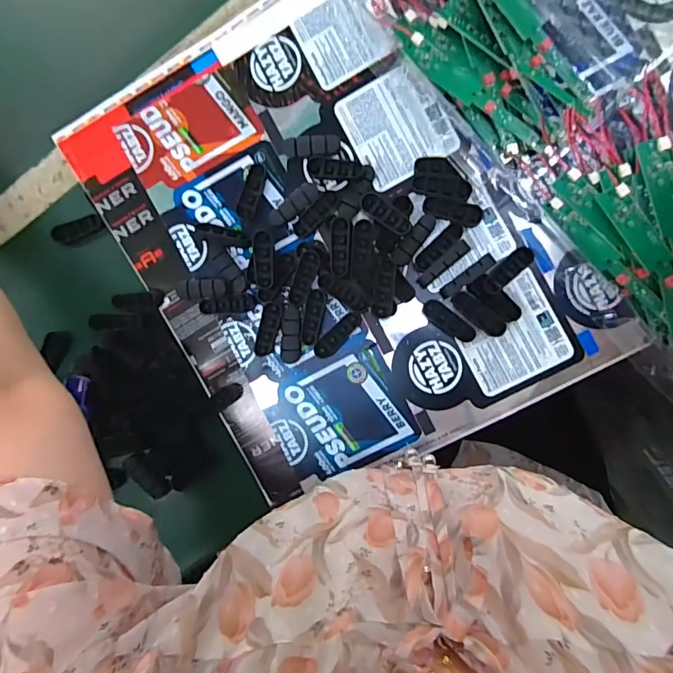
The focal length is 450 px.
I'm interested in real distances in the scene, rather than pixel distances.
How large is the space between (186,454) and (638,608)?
1.128 ft

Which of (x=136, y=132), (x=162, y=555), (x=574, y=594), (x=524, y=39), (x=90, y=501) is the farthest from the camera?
(x=136, y=132)

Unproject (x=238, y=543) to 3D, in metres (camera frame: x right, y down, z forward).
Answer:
(-0.061, 0.129, 0.280)

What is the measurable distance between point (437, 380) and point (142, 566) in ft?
0.826

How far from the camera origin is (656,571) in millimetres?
224

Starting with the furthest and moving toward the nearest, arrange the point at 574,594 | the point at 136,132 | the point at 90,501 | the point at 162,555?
the point at 136,132 → the point at 162,555 → the point at 90,501 → the point at 574,594

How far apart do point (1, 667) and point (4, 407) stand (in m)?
0.140

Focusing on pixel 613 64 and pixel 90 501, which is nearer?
pixel 90 501

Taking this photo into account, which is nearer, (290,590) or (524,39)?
(290,590)

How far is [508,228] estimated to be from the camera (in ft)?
1.205

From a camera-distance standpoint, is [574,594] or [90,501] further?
[90,501]

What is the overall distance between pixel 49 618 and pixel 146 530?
0.254 ft

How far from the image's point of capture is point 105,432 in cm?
40.1

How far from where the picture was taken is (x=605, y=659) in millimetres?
196

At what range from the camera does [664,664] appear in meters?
0.194

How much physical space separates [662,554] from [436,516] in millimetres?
114

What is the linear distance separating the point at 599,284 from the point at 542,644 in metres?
0.267

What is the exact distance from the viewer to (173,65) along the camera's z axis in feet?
1.274

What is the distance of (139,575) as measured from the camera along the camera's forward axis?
283 millimetres

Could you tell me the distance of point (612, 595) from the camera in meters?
0.219

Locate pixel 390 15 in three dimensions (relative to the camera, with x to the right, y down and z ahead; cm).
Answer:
(4.3, -26.0, 36.4)

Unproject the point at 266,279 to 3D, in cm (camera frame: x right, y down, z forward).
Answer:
(-5.9, -4.8, 37.4)

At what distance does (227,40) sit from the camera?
1.255ft
